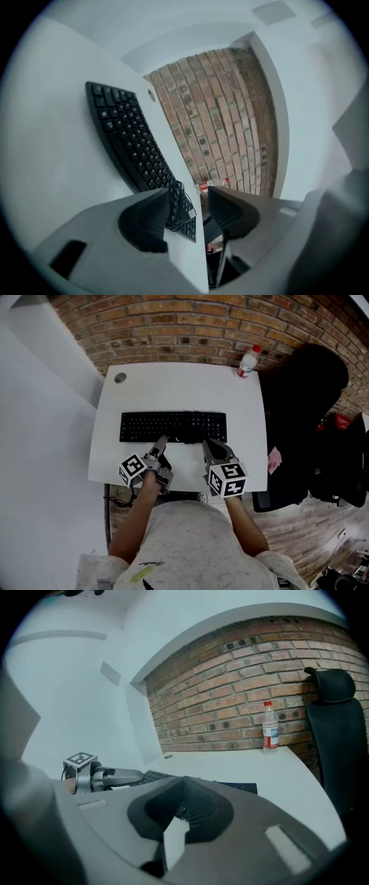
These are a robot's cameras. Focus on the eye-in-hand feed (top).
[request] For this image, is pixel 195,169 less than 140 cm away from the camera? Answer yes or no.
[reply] yes
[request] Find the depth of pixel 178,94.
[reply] approx. 50.0 cm
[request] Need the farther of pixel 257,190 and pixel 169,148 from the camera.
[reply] pixel 257,190
